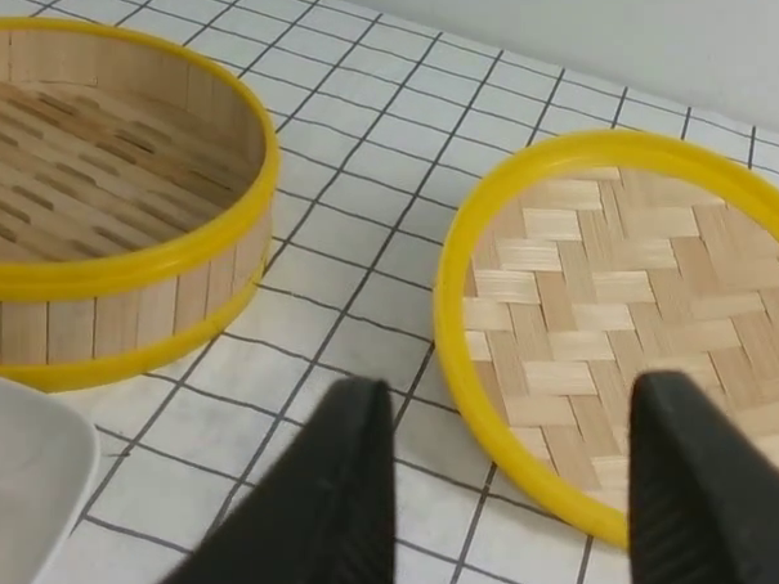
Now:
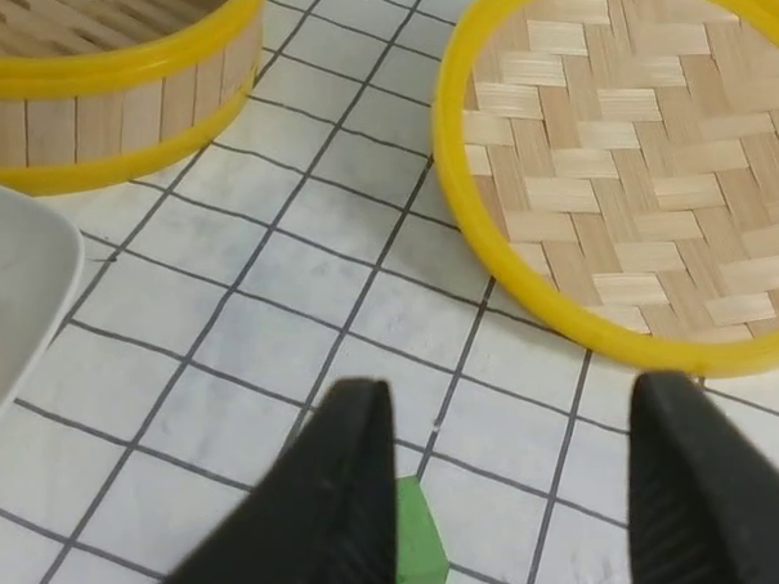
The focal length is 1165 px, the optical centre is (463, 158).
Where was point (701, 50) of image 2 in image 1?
[690, 233]
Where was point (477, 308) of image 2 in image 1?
[479, 494]
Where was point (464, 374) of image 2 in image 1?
[467, 564]
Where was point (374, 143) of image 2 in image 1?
[378, 329]
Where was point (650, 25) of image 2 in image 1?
[641, 209]
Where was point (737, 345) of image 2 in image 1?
hidden
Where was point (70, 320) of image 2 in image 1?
[85, 517]
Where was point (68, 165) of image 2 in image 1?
[86, 361]
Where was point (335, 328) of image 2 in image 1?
hidden
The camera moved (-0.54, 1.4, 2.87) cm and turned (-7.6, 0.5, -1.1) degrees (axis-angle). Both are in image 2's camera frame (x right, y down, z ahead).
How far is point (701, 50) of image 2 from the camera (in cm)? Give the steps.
Same point in image 1: (690, 233)
Lens distortion: small
With the camera's turn undone = (690, 233) rotated by (7.6, -0.5, 1.1) degrees = (679, 82)
Shift in y = 82 - 50 = 32 px
Pixels from centre = 82 - 158 = -76 px
Depth = (focal length · move down - pixels from centre · move ahead) / shift = (1165 · 1.4 - (-76) · 2.87) / 32 = (1631 - (-218.12)) / 32 = 1849.12 / 32 = 57.8 cm
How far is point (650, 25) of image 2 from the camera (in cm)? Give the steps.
Same point in image 1: (641, 209)
Lens distortion: small
With the camera's turn undone = (641, 209) rotated by (7.6, -0.5, 1.1) degrees = (632, 58)
Shift in y = 58 - 25 = 33 px
Pixels from centre = 58 - 158 = -100 px
Depth = (focal length · move down - pixels from centre · move ahead) / shift = (1165 · 1.4 - (-100) · 2.87) / 33 = (1631 - (-287)) / 33 = 1918 / 33 = 58.1 cm
